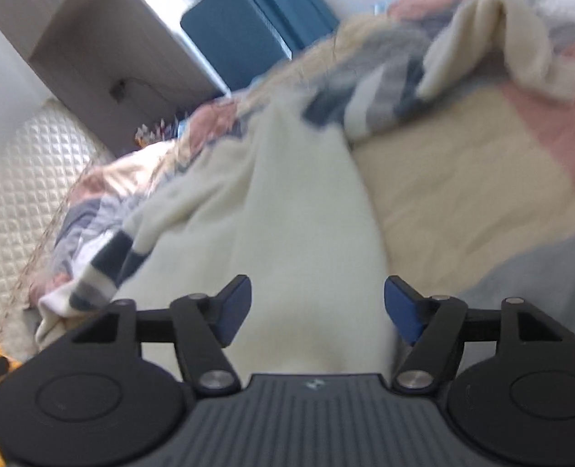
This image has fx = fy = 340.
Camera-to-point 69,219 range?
It's about 35.4 inches away.

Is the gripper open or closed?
The gripper is open.

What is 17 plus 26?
17 plus 26 is 43.

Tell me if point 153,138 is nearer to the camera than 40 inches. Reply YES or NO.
NO

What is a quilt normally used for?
Keeping warm in bed

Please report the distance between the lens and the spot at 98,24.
Maybe 49.1 inches.

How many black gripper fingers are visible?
There are two black gripper fingers.

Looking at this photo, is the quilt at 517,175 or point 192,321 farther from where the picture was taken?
The quilt at 517,175 is further.

